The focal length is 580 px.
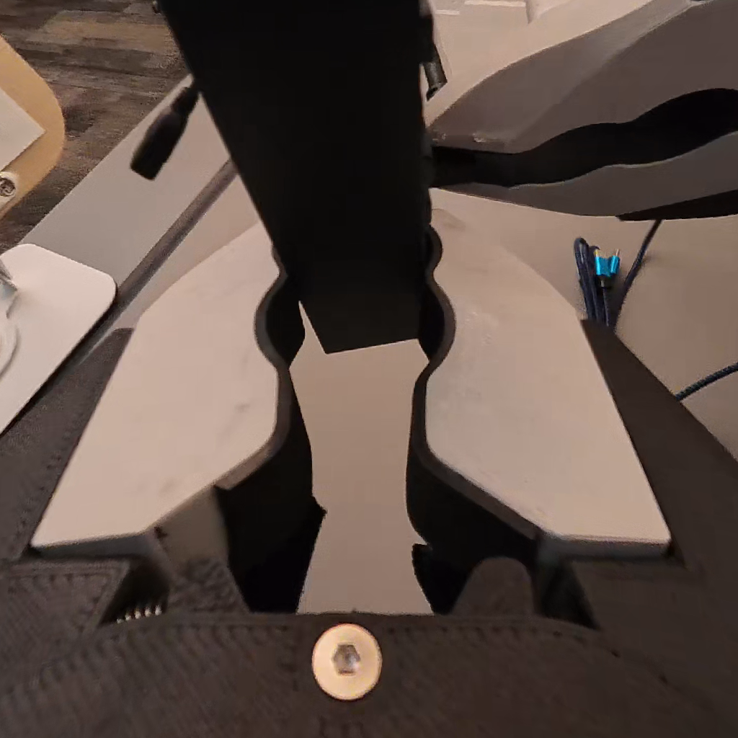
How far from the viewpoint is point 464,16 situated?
39.6 centimetres

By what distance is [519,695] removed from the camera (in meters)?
0.054

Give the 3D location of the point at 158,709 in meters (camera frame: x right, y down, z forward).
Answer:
(-0.017, 0.026, 0.054)

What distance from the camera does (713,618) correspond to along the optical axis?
0.063m

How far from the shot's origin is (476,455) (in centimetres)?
7.5

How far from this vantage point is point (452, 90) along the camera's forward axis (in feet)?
0.369

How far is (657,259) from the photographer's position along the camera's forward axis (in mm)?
371

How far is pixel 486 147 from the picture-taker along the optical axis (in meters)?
0.116

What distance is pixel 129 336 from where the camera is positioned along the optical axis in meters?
0.092

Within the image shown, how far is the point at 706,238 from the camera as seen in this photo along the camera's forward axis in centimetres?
36.9
